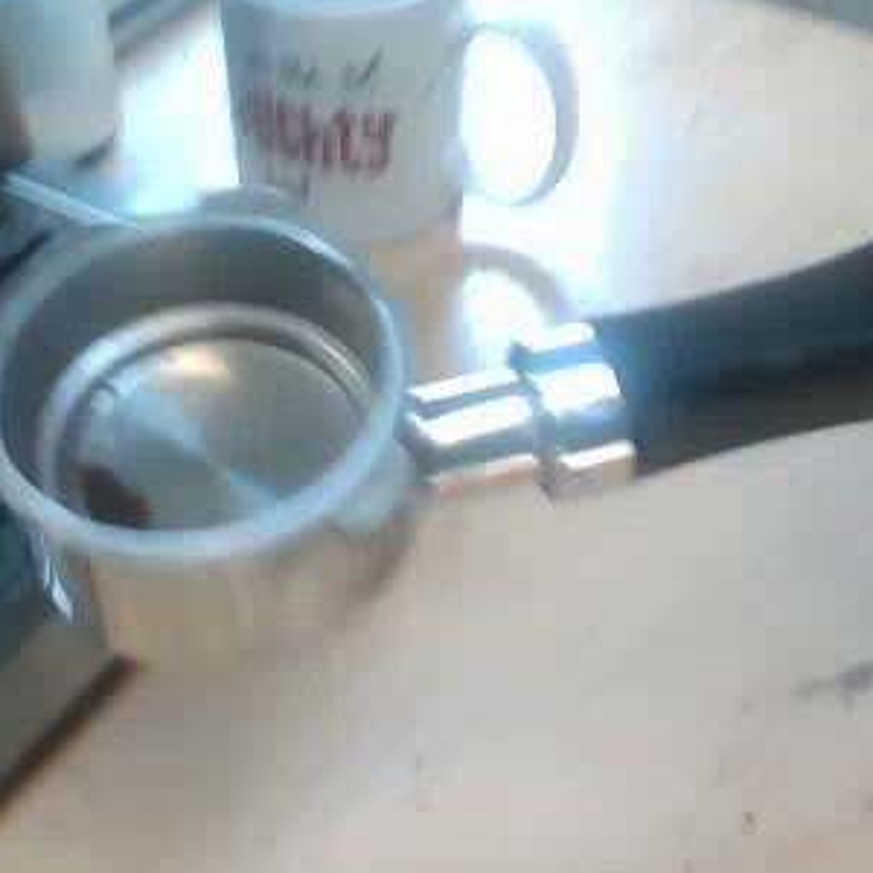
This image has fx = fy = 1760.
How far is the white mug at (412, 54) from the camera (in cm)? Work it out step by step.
True size ≈ 10.6 cm
Edge pixels: (232, 79), (555, 35)
Size in the image = √((555 − 232)² + (79 − 35)²) = 326 px
Distance from the camera = focal length × true size ÷ size in the image = 1760 × 10.6 ÷ 326 = 57.2 cm
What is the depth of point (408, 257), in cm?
60.2
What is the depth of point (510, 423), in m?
0.27
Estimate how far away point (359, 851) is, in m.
0.43
